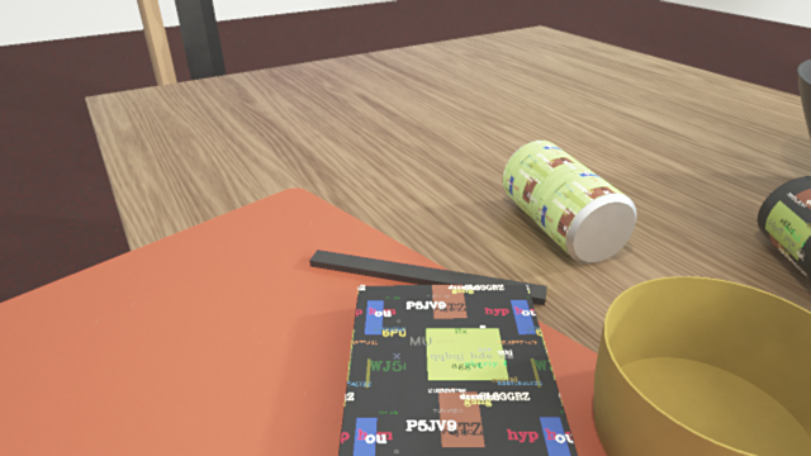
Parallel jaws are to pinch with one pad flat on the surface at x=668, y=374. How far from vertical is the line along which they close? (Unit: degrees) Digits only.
0
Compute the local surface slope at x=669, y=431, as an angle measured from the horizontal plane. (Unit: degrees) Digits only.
90
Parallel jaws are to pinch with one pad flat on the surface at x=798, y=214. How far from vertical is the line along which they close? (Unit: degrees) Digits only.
58
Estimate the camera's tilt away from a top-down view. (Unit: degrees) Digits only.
58
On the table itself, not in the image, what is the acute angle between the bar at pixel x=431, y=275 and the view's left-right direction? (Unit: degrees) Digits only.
16
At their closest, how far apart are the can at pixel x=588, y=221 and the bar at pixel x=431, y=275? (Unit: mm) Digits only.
40
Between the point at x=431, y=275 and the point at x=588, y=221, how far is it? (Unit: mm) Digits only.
132
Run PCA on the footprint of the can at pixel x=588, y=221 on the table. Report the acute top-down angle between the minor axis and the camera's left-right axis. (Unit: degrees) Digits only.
18
